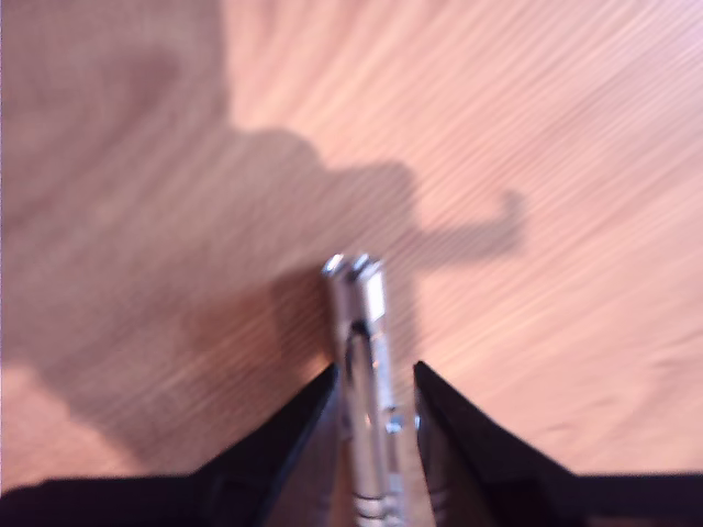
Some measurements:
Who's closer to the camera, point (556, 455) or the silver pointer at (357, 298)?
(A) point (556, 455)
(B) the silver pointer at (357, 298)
B
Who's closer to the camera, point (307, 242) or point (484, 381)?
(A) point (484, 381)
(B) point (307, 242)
B
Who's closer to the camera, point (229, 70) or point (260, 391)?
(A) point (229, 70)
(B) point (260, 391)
A
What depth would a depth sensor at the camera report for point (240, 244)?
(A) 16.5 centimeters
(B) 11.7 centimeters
A
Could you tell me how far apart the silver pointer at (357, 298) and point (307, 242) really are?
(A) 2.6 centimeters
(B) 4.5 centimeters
A
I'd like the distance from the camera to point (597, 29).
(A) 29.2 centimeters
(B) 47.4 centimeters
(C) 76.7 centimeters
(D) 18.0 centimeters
D
